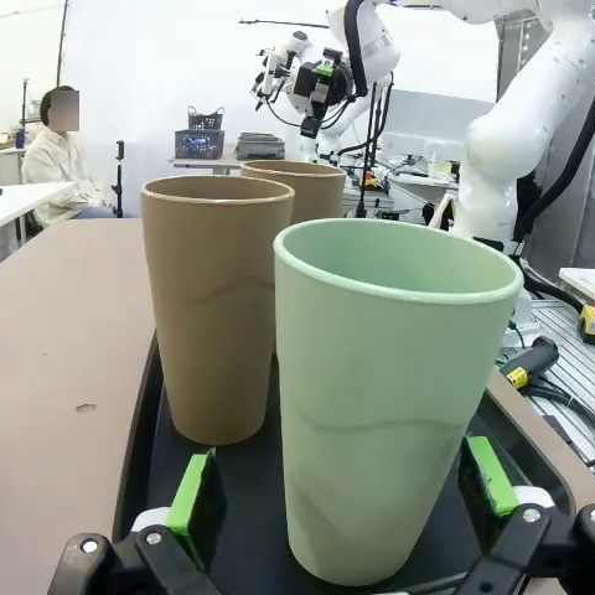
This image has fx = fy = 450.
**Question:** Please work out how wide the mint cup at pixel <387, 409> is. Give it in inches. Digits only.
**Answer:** 2.8

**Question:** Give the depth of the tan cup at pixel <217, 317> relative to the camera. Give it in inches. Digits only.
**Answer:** 9.1

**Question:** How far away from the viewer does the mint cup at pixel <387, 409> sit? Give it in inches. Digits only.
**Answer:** 5.3

